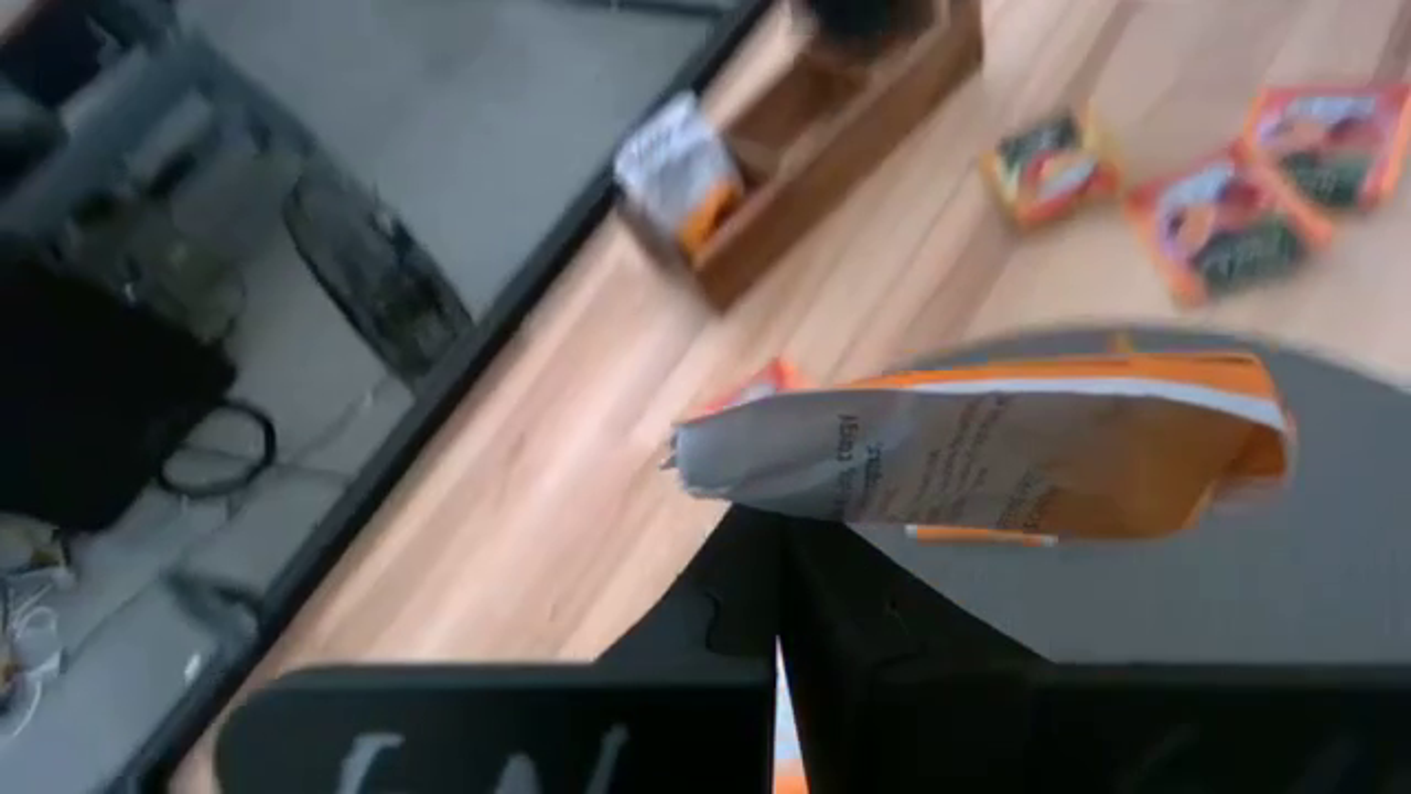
Does a 0.2 meters opening suffice to grasp the orange tea packet @ (1050,166) across its width?
(A) Yes (B) No
Answer: A
How far off is the orange tea packet @ (1050,166) from whoever took this picture?
(A) 0.24 meters (B) 0.40 meters
Answer: B
